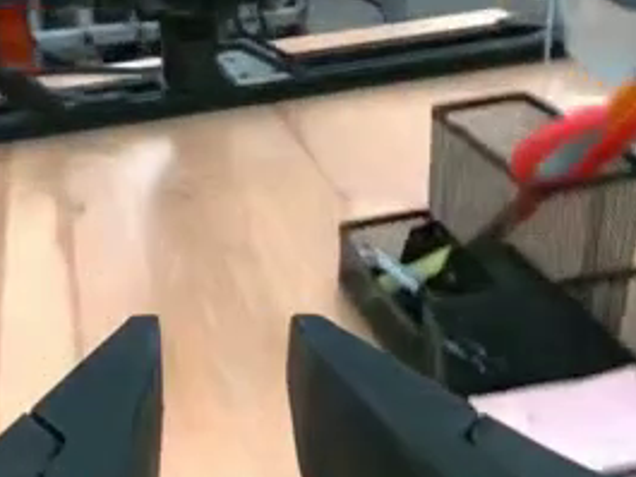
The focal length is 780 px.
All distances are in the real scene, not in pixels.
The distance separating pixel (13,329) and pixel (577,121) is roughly 30 cm.
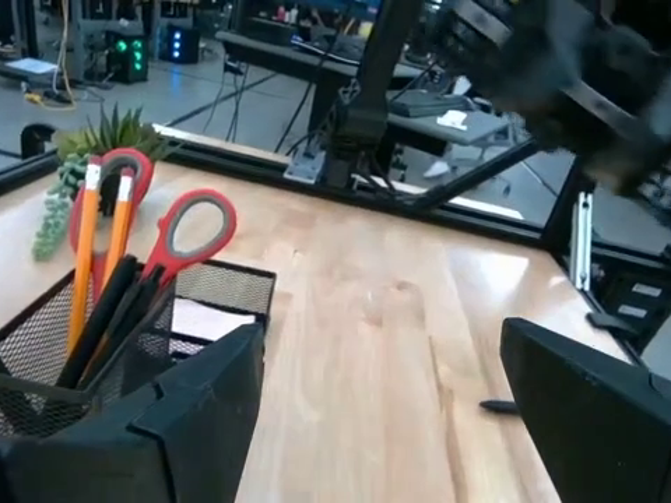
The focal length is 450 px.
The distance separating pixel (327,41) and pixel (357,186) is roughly 73 cm.
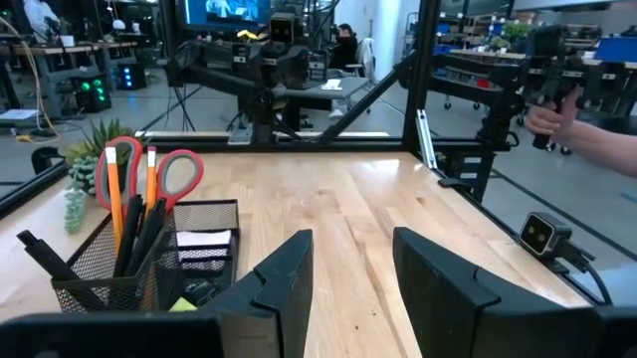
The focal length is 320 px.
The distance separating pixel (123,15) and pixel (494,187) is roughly 520 cm.
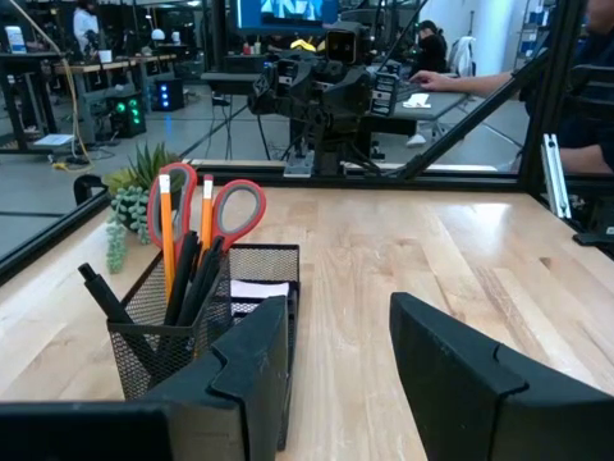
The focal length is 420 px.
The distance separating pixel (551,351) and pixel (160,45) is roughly 549 cm.
